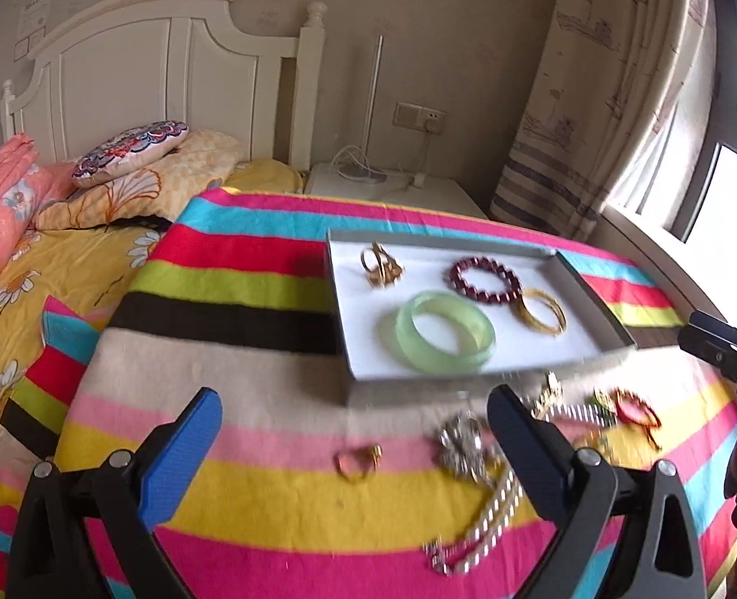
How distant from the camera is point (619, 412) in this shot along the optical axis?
0.211m

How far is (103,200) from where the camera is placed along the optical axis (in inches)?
22.16

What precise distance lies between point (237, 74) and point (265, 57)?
10.4cm

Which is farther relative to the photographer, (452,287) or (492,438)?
(452,287)

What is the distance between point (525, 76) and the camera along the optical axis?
0.850 meters

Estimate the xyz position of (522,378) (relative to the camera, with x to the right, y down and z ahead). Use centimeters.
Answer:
(10.9, 5.5, 20.7)

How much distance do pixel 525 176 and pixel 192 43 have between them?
3.615 feet

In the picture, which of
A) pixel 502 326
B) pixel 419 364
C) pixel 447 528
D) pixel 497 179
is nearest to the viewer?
pixel 447 528

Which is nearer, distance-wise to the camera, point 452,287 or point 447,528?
point 447,528

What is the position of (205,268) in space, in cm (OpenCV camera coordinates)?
(-15.0, -2.9, 27.1)

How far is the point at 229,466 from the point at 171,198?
66.1cm

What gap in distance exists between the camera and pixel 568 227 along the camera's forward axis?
67.8cm

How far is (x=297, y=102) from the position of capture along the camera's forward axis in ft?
2.783

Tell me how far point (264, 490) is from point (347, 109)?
106.0 cm

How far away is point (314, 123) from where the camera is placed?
938 mm

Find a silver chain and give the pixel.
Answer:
[482, 527]

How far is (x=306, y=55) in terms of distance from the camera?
0.750m

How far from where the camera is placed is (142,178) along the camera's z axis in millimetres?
594
